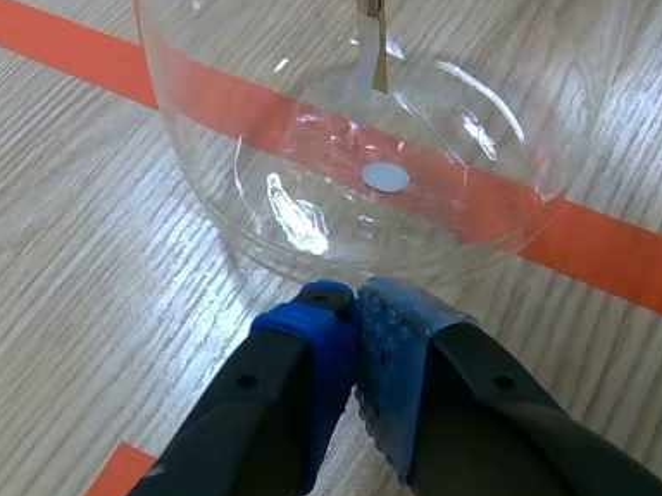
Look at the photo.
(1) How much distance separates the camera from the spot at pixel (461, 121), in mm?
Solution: 181 millimeters
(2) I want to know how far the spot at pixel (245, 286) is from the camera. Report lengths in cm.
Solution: 16.2 centimeters
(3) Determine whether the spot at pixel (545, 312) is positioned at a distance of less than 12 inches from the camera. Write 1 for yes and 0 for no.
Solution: 1
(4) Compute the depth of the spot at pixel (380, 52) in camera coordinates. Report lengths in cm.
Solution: 19.4 centimeters
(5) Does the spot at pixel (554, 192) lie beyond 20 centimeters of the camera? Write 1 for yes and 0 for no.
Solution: 0
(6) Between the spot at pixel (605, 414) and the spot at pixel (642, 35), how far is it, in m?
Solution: 0.114 meters
